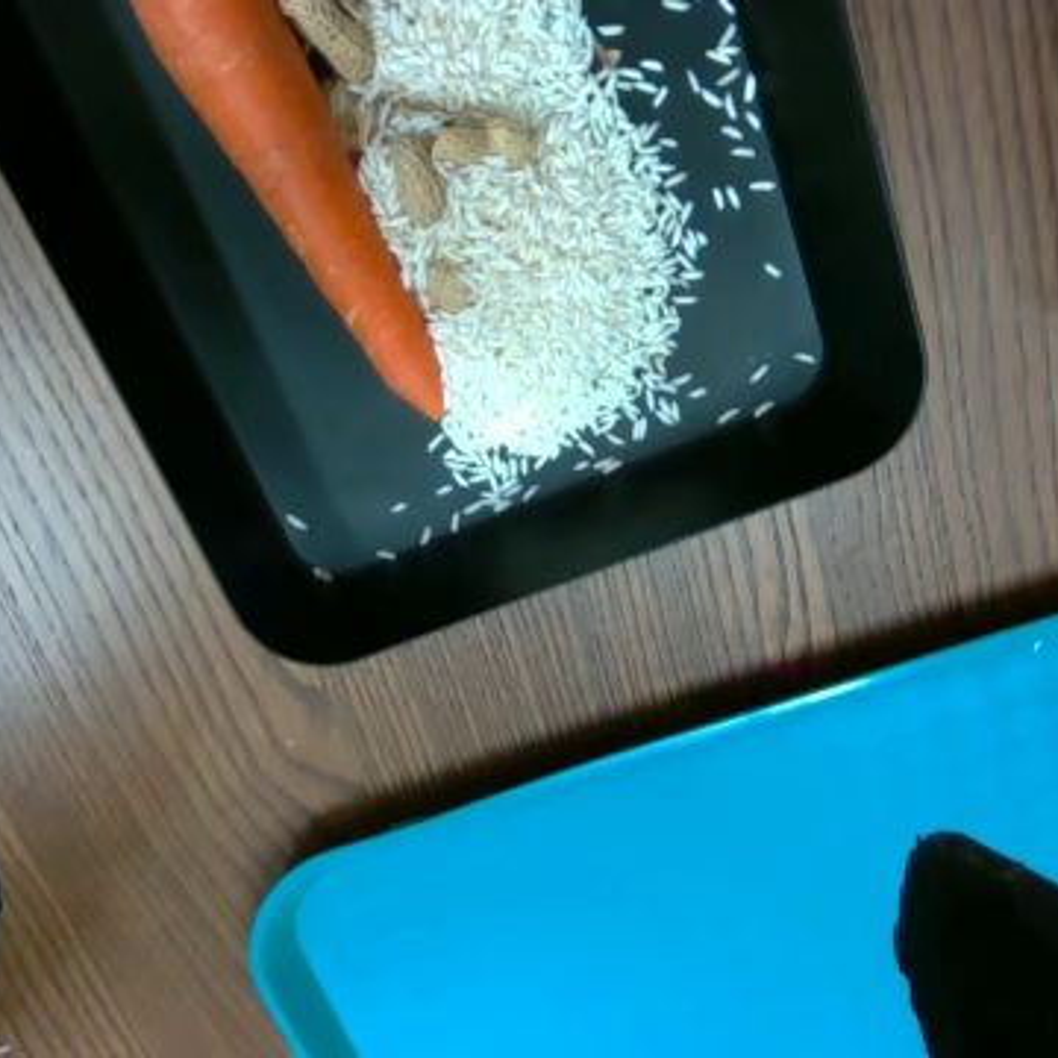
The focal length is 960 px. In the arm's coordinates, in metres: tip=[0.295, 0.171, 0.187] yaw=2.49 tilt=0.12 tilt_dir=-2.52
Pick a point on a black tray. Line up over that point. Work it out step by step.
Black tray: at (174, 265)
Where the gripper would land: (427, 423)
Error right in the image ≈ -0.068 m
Error up in the image ≈ 0.043 m
Image right, in the arm's axes = (cos(yaw), sin(yaw)) = (cos(2.49), sin(2.49)) = (-0.795, 0.606)
Image up, in the arm's axes = (-sin(yaw), cos(yaw)) = (-0.606, -0.795)
Move = error right · image right + error up · image up = -0.068 · (-0.795, 0.606) + 0.043 · (-0.606, -0.795) = (0.028, -0.075) m
New position = tip + move = (0.295, 0.171) + (0.028, -0.075) = (0.323, 0.096) m
Distance to move = √(0.028² + (-0.075)²) = 0.080 m
Already lined up (within 0.02 m)? 0.080 ≥ 0.02, so no
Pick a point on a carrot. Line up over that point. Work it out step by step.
Carrot: at (227, 45)
Where the gripper would land: (427, 423)
Error right in the image ≈ -0.046 m
Error up in the image ≈ 0.095 m
Image right, in the arm's axes = (cos(yaw), sin(yaw)) = (cos(2.49), sin(2.49)) = (-0.795, 0.606)
Image up, in the arm's axes = (-sin(yaw), cos(yaw)) = (-0.606, -0.795)
Move = error right · image right + error up · image up = -0.046 · (-0.795, 0.606) + 0.095 · (-0.606, -0.795) = (-0.021, -0.103) m
New position = tip + move = (0.295, 0.171) + (-0.021, -0.103) = (0.274, 0.068) m
Distance to move = √((-0.021)² + (-0.103)²) = 0.105 m
Already lined up (within 0.02 m)? 0.105 ≥ 0.02, so no
